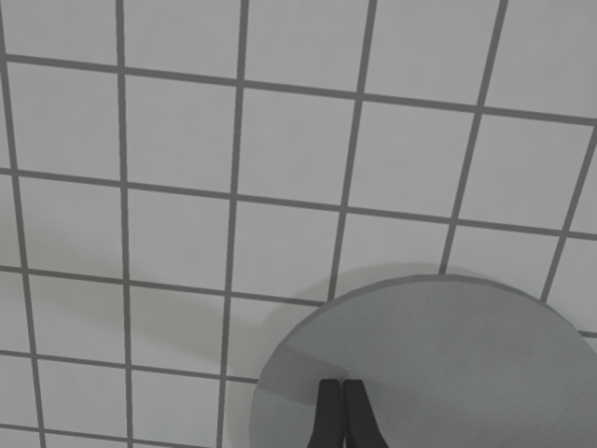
### Depth to the spot at pixel (310, 246), please. Tell me briefly.
Estimated at 12.8 cm.

### i need the depth for the coaster near (436, 368)
Tell me briefly.
It's roughly 13.5 cm from the lens.

### Checking: how far is the spot at pixel (438, 172) from my camera right now? Tell me briefly.
About 12.0 cm from the camera.

### From this vantage point, how far off is the spot at pixel (68, 64)? Tell me briefly.
Depth: 11.5 cm.

### Compute the depth of the spot at pixel (278, 139) in camera coordinates. Tell me briefly.
Around 11.9 cm.

### How far from the camera would you say the spot at pixel (210, 180) is? Tell me briefly.
Somewhere near 12.3 cm.

### Let me know the depth of the spot at pixel (32, 41). Tell me briefly.
It's roughly 11.4 cm from the lens.

### Tell me the distance from the viewpoint to the spot at pixel (342, 274). Tell me briefly.
About 13.1 cm from the camera.

